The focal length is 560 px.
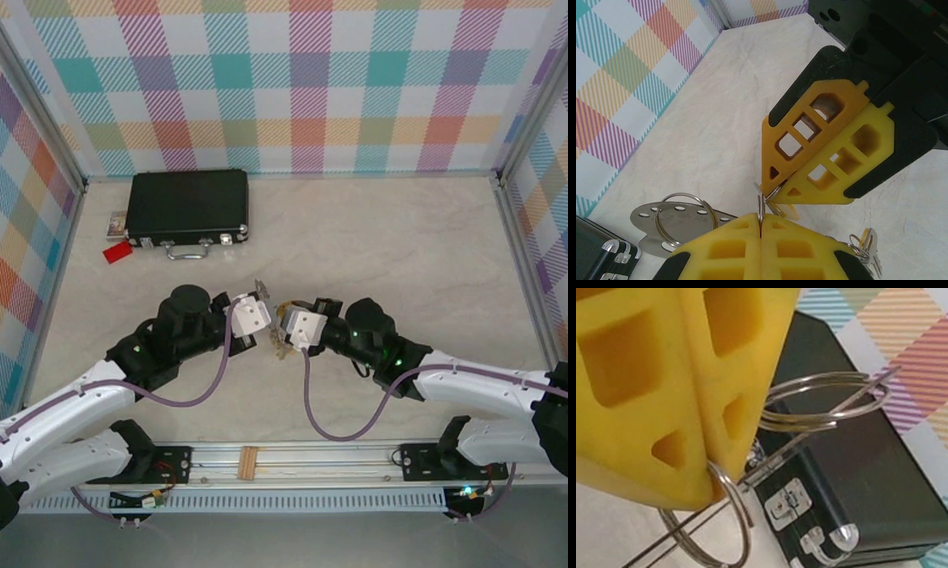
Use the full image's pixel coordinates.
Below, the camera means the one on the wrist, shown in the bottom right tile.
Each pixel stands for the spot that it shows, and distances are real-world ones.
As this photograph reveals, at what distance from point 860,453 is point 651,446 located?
454mm

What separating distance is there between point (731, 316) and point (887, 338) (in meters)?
0.66

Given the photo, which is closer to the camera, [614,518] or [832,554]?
[614,518]

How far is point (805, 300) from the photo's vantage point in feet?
2.69

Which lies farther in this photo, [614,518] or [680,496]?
[614,518]

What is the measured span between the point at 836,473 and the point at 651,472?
1.287 feet

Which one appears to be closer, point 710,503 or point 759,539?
point 710,503

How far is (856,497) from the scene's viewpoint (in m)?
0.46

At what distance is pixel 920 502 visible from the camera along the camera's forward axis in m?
0.54

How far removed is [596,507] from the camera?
35.6 cm

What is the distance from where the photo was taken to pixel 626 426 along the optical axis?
70mm

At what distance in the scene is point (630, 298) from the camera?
6.6 cm

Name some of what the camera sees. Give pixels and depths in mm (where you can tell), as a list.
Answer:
- keyring (712, 514)
- larger ring (826, 398)
- black case (870, 482): 493 mm

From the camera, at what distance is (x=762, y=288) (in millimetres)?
85

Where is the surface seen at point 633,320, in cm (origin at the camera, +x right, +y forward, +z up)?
(-1.6, 6.8, 1.3)

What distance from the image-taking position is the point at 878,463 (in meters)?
0.53

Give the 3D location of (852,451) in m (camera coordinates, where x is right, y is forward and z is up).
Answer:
(0.079, 0.504, -0.021)
